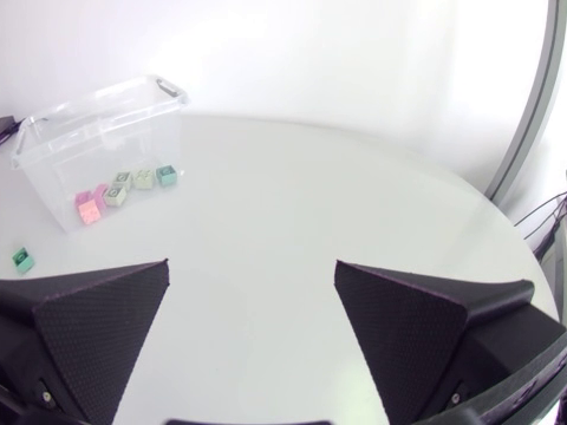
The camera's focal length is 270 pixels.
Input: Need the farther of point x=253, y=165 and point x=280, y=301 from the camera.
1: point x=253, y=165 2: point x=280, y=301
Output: 1
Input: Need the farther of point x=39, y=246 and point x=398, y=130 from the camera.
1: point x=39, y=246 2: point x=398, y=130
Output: 2
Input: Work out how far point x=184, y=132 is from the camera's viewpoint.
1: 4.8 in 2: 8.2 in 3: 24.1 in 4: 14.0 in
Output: 3
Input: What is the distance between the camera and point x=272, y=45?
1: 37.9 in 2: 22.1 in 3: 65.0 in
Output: 2
